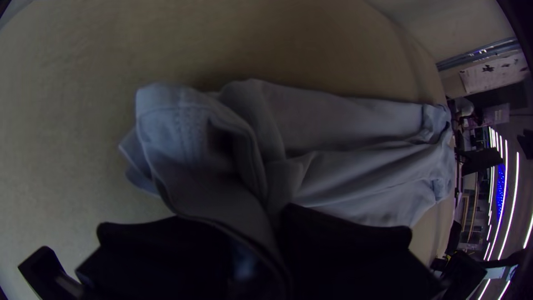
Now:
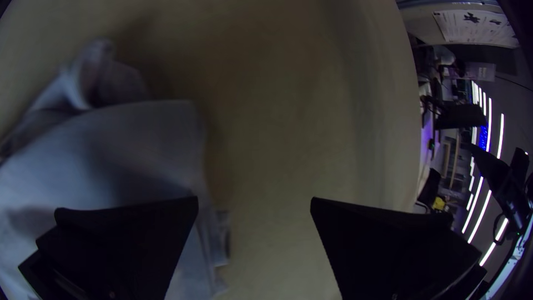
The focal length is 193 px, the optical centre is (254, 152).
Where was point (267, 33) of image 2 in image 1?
[405, 95]
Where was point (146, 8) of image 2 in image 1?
[363, 55]
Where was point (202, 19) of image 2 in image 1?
[386, 77]
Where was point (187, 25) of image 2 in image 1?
[382, 78]
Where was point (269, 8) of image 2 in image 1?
[402, 78]
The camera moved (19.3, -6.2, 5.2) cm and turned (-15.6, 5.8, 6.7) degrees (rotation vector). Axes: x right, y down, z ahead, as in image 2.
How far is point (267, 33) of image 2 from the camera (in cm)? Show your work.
In image 1: (405, 95)
Lens distortion: too large to triangulate
Depth by eye ≈ 16.3 cm
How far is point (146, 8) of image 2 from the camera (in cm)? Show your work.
In image 1: (363, 55)
Lens distortion: too large to triangulate
Depth by eye ≈ 10.8 cm
